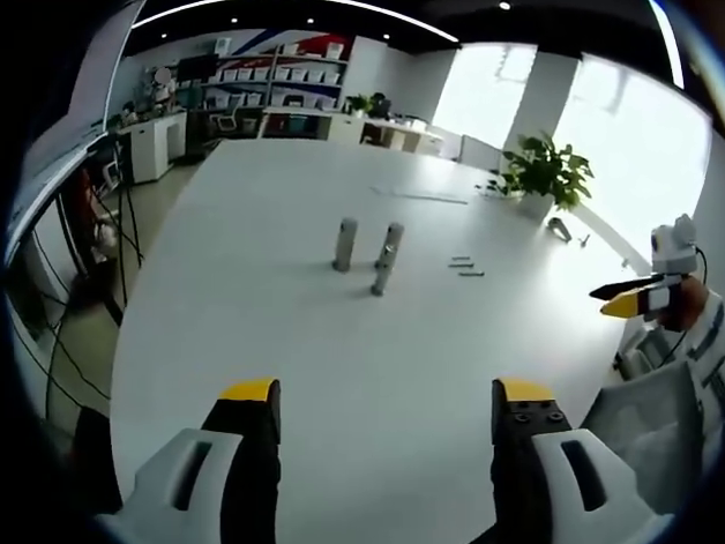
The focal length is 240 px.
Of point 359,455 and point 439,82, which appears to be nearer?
point 359,455

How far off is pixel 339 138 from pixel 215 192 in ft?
8.370

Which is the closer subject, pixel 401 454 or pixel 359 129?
pixel 401 454

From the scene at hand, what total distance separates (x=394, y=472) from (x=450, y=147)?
411.3cm

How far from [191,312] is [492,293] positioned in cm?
40.0

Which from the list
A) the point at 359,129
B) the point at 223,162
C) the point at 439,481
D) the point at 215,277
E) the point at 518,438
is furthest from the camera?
the point at 359,129

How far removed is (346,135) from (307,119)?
208.7cm

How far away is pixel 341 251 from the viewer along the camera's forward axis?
29.2 centimetres

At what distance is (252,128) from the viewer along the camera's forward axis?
355.9 cm

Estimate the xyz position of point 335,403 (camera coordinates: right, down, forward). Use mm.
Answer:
(-24, 107, 179)

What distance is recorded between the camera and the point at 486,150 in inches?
61.47

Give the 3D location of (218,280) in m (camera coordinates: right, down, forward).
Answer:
(-0.169, 0.009, 0.252)

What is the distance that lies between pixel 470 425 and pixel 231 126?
4.696 meters

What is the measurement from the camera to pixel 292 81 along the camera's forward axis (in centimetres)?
350.3

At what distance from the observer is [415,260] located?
36.0 centimetres

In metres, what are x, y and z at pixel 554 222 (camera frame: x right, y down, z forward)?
(0.764, -0.206, 0.748)

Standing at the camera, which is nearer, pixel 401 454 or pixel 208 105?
pixel 401 454

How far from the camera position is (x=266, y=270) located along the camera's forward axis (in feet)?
0.921

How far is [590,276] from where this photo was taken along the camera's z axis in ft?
1.708

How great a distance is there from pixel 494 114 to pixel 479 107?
1.058 feet

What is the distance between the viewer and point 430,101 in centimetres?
355.8

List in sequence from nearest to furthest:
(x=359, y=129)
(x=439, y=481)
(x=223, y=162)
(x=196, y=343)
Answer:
(x=439, y=481) → (x=196, y=343) → (x=223, y=162) → (x=359, y=129)

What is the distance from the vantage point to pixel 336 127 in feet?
8.085
